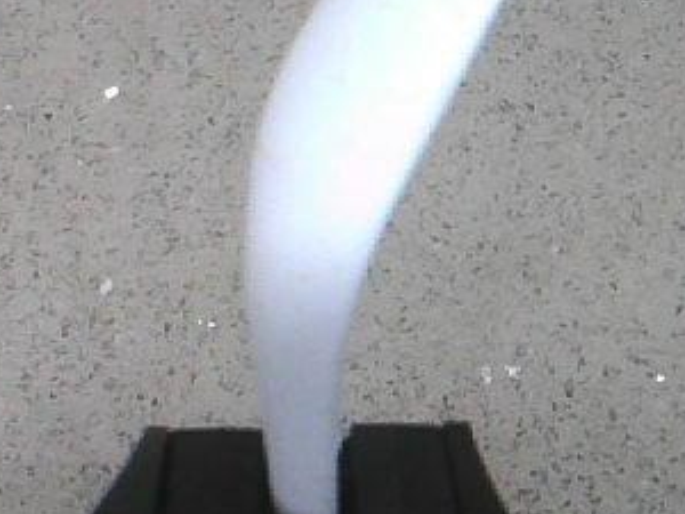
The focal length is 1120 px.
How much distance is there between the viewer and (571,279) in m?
0.37

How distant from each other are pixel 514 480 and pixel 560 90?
0.14 metres

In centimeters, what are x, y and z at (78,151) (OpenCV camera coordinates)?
(-9.0, -3.6, 38.4)

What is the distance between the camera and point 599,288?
0.36 m

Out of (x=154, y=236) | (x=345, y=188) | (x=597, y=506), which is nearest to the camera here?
(x=345, y=188)

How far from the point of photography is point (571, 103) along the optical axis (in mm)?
395

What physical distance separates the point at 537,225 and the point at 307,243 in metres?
0.28

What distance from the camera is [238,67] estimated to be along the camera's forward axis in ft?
1.32

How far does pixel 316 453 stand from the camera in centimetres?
10.1

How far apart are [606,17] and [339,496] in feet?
1.13

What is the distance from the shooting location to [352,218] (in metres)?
0.10

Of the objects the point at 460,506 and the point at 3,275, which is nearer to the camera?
the point at 460,506

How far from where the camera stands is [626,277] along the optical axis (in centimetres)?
36.6

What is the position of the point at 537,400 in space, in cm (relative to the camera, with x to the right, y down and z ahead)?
(5.9, 4.4, 34.8)

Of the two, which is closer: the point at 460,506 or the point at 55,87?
the point at 460,506

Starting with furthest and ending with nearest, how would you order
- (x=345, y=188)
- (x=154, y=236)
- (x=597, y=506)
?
(x=154, y=236) → (x=597, y=506) → (x=345, y=188)

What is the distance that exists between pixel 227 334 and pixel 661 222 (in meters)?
0.15

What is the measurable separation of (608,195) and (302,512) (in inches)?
11.68

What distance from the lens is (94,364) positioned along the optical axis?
0.35m

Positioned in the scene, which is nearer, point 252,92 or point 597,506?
point 597,506

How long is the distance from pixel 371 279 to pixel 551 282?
0.189 ft

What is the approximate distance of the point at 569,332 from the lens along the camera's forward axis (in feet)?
1.17

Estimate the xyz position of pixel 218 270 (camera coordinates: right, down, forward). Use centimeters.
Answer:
(-4.0, 0.5, 36.4)
